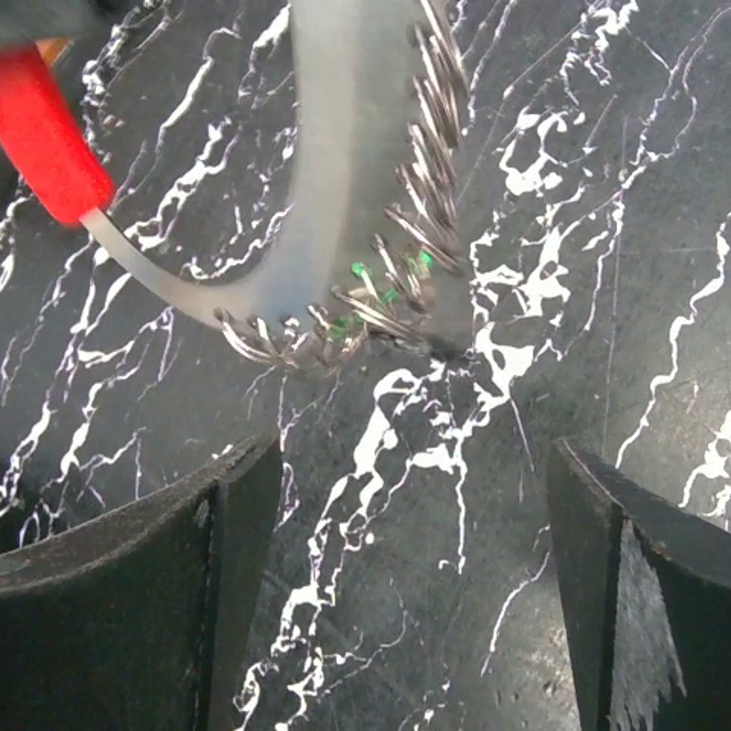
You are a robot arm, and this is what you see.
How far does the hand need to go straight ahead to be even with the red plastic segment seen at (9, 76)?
1.5 in
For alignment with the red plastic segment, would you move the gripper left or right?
Left
